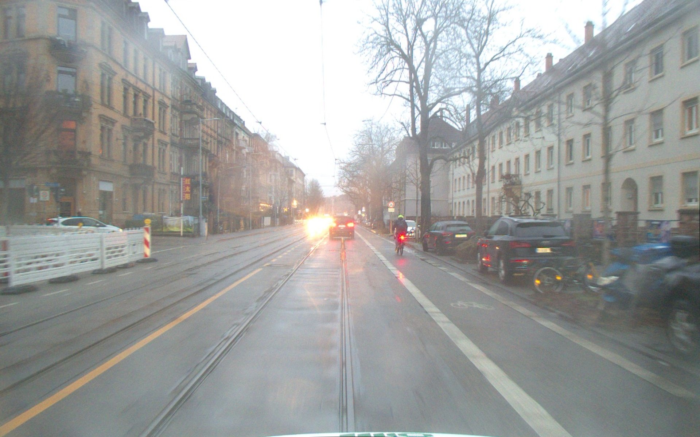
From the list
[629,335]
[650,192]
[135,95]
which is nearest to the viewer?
[629,335]

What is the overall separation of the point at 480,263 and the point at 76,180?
101 ft

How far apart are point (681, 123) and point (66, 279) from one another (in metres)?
25.2

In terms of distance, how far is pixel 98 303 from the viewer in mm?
10772

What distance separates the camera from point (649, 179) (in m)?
28.9

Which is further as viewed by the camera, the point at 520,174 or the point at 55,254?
the point at 520,174

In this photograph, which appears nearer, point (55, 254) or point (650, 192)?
point (55, 254)

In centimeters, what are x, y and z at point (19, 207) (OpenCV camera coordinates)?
(-749, -15, 1311)

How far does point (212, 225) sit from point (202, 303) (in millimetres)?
39782

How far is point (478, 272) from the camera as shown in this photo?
1781 cm

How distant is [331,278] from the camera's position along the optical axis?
594 inches

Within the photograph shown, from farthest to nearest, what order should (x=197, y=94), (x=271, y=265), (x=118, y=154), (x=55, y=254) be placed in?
(x=197, y=94), (x=118, y=154), (x=271, y=265), (x=55, y=254)

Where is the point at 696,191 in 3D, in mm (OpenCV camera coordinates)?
(14685, -962, 25368)

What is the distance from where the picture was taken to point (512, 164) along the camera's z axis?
171ft

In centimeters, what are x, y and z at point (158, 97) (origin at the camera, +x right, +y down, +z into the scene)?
(-1802, -1022, 5365)

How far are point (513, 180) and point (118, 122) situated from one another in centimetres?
3279

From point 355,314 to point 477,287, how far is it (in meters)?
5.46

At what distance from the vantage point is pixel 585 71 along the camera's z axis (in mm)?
12250

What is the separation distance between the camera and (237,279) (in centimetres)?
1501

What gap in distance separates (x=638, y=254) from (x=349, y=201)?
4585 cm

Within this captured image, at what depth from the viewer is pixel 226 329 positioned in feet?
27.3

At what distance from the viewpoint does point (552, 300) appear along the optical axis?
11.6 m
